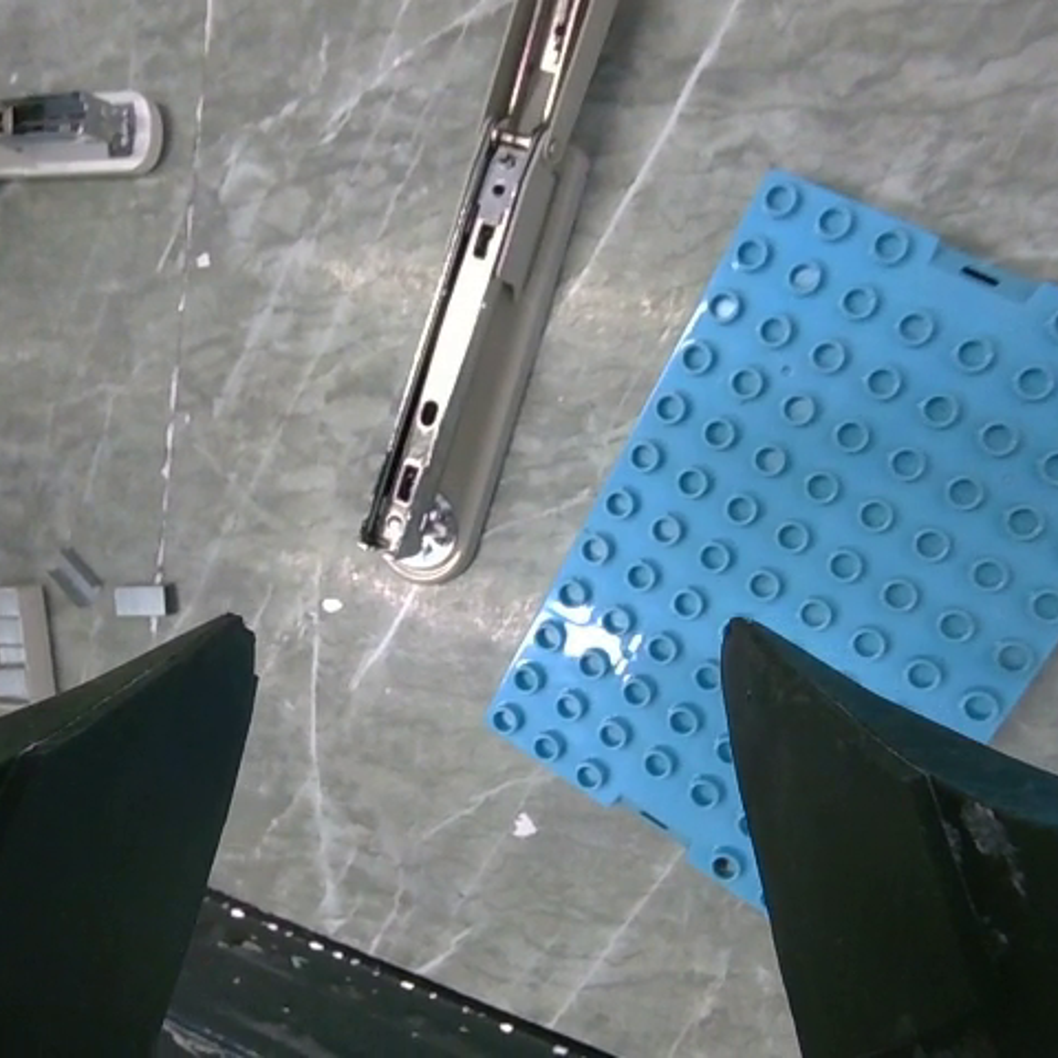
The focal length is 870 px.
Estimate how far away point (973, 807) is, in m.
0.068
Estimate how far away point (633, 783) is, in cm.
26.9
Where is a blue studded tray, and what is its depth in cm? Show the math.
Position in the image: (900, 450)
Endpoints: (629, 443), (1043, 659)
Size in pixels = sqrt((1043 - 629)**2 + (659 - 443)**2) = 467 px
Real size ~ 12.4 cm
Depth = focal length * real size / size in pixels = 870 * 12.4 / 467 = 23.1 cm
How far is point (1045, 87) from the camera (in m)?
0.230
